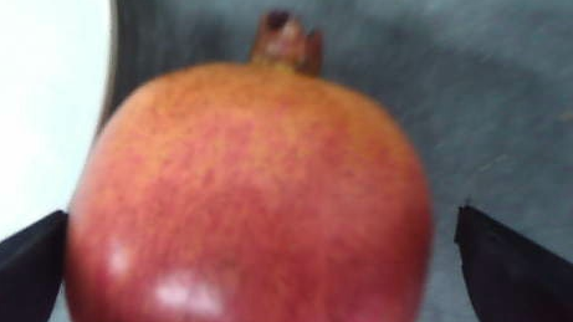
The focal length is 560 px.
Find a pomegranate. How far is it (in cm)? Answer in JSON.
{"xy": [250, 230], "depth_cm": 9.0}
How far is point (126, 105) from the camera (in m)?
0.111
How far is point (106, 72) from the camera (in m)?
0.152
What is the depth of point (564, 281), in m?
0.091
